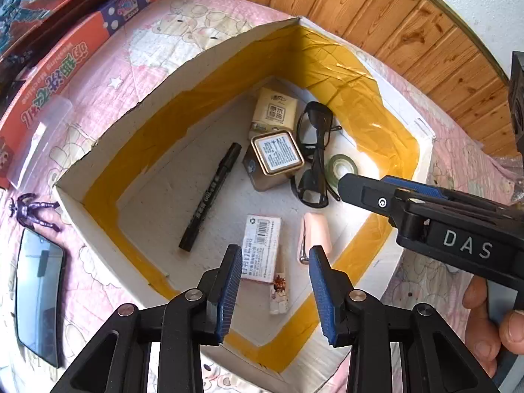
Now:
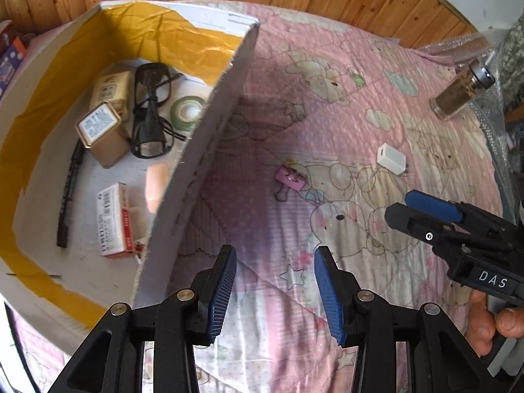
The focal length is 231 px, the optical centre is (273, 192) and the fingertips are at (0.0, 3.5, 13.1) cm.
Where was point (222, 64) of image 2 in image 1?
[383, 145]
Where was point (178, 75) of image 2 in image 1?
[337, 128]
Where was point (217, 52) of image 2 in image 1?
[386, 134]
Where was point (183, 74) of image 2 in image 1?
[342, 129]
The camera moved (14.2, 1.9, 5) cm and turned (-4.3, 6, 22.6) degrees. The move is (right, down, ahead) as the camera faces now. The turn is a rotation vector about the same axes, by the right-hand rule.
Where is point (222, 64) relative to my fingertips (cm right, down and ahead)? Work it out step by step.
In image 1: (383, 145)
Lens distortion: too large to triangulate
Depth ≈ 24.1 cm
Right of the camera ≈ -6.1 cm
Down from the camera ≈ -15.2 cm
From the fingertips = (right, down, depth) - fingertips = (-6.1, -15.2, 24.1) - (0.0, 3.5, 13.1) = (-6.1, -18.7, 11.0) cm
Between the fingers? no
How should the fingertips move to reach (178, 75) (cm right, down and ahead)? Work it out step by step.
In image 1: (337, 128)
Lens distortion: too large to triangulate
Depth ≈ 26.3 cm
Right of the camera ≈ -12.8 cm
Down from the camera ≈ -15.6 cm
From the fingertips = (right, down, depth) - fingertips = (-12.8, -15.6, 26.3) - (0.0, 3.5, 13.1) = (-12.8, -19.1, 13.2) cm
Between the fingers? no
